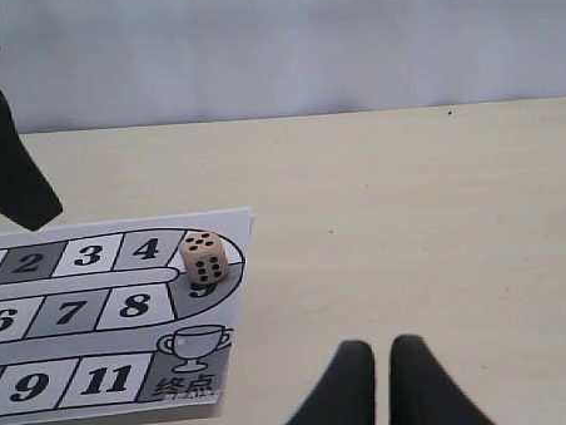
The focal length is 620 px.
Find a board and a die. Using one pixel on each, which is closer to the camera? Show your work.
Board: pixel (33, 403), depth: about 36.4 cm
Die: pixel (204, 256), depth: about 43.0 cm
Compare the depths: 36.4 < 43.0
Closer: board
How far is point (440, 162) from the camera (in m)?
0.574
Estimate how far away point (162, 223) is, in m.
0.518
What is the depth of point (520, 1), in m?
0.616
